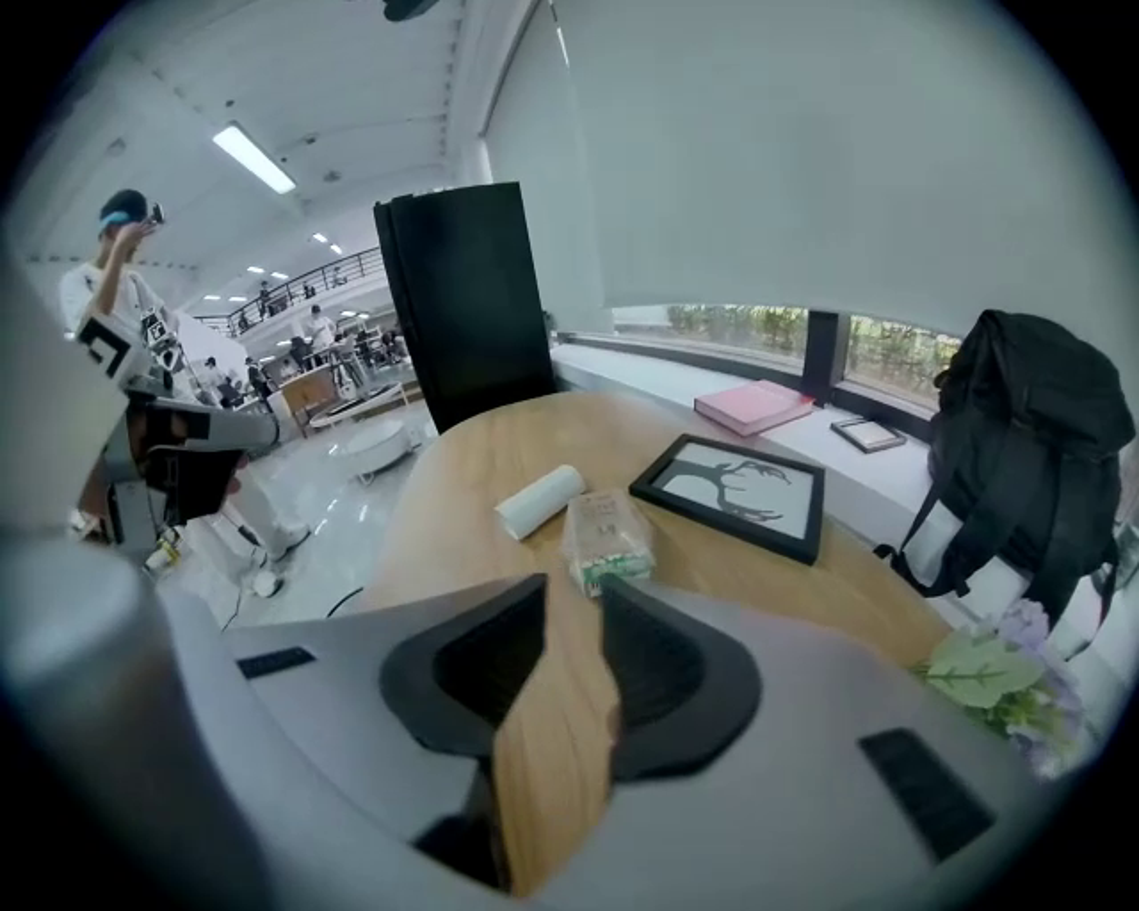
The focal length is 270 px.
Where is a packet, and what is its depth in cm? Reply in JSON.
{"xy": [605, 540], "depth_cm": 22.3}
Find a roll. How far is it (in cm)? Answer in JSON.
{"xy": [538, 500], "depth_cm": 29.2}
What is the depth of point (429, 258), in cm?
56.6
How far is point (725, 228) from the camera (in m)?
0.523
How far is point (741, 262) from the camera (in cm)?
53.4
